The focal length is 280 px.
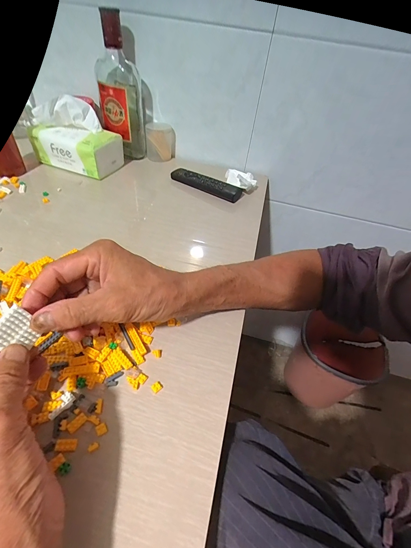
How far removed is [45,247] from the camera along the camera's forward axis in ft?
1.306

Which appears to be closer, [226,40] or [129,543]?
[129,543]

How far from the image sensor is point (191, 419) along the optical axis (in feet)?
0.824

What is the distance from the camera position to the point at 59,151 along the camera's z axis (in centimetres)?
53.0

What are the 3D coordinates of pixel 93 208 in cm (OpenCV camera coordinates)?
(-19.4, -11.3, 47.9)

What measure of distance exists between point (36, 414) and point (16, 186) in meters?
0.431

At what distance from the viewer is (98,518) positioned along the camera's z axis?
200 mm

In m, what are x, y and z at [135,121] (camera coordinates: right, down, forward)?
(-0.149, -0.324, 0.587)

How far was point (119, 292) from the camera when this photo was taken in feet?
0.766

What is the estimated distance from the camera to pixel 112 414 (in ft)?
0.814

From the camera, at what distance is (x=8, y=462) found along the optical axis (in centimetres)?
14.8

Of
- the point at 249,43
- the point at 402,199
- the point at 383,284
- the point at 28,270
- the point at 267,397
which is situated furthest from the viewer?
the point at 267,397

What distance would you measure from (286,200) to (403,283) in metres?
0.428

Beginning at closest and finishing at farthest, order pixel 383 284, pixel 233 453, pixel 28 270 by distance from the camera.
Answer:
pixel 233 453
pixel 383 284
pixel 28 270

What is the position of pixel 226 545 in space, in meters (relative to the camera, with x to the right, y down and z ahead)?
(0.018, 0.224, 0.229)

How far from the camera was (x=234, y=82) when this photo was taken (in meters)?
0.519

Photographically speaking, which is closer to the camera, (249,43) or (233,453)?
(233,453)

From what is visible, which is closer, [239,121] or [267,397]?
[239,121]

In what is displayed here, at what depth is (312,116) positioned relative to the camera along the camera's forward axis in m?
0.535

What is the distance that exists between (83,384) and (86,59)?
0.607 m

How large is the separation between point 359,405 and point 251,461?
845 mm

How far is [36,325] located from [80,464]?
0.378 ft

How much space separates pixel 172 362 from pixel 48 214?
13.21 inches
